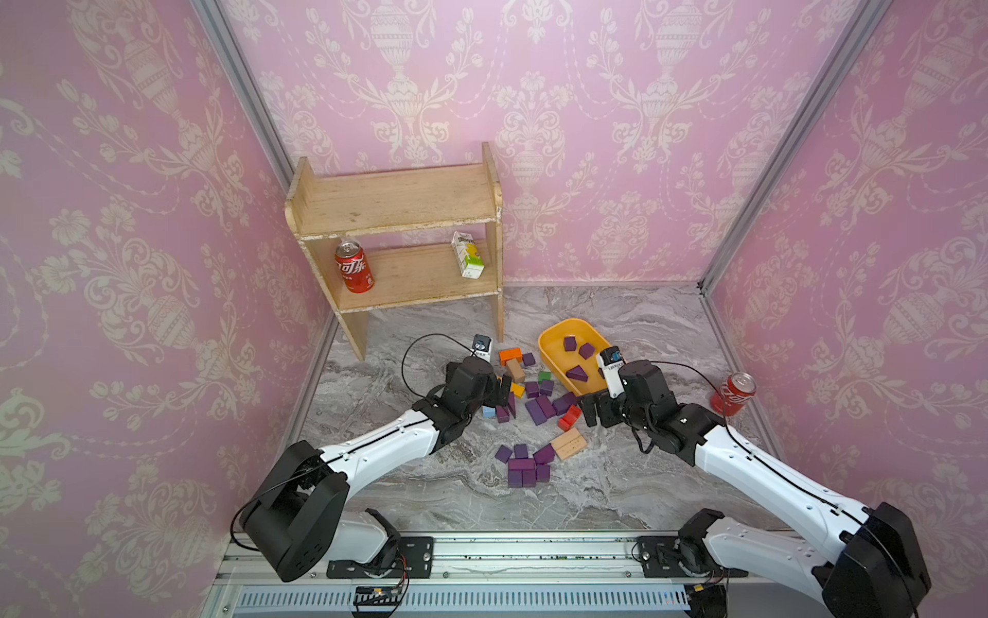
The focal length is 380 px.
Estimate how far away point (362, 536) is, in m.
0.582
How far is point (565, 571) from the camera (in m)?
0.744
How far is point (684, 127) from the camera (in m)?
0.879
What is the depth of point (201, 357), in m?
0.711
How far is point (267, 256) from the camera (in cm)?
90.1
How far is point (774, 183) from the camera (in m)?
0.948
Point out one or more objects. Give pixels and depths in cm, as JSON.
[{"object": "wooden two-tier shelf", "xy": [404, 275], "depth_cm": 95.9}, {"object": "green white juice carton", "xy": [467, 254], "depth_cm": 92.5}, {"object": "red cola can on shelf", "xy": [351, 261], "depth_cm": 83.9}, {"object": "tan wood brick upright", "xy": [517, 372], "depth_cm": 100.0}]
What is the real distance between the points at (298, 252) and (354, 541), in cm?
53.0
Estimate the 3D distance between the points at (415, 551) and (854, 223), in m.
1.085
